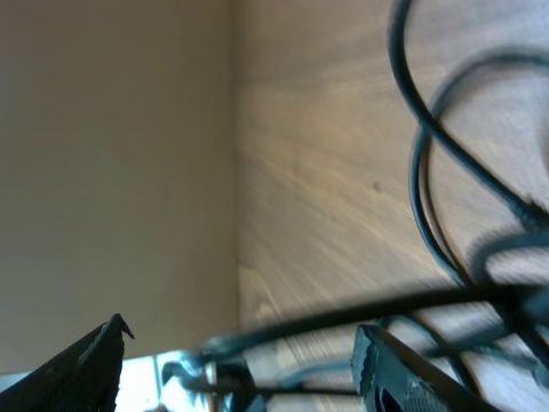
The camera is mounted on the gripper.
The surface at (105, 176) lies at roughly 57.9 cm from the camera.
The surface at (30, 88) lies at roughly 51.5 cm from the camera.
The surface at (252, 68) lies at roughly 49.8 cm from the camera.
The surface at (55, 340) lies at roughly 64.3 cm from the camera.
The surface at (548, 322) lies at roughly 16.5 cm from the camera.
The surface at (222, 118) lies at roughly 60.5 cm from the camera.
